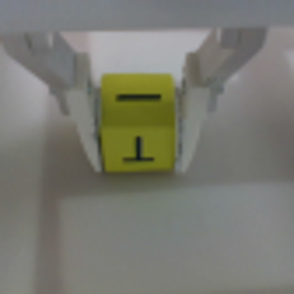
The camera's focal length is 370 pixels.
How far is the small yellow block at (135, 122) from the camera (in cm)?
16.4
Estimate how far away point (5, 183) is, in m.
0.161
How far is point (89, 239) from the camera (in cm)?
14.9
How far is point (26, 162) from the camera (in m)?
0.170
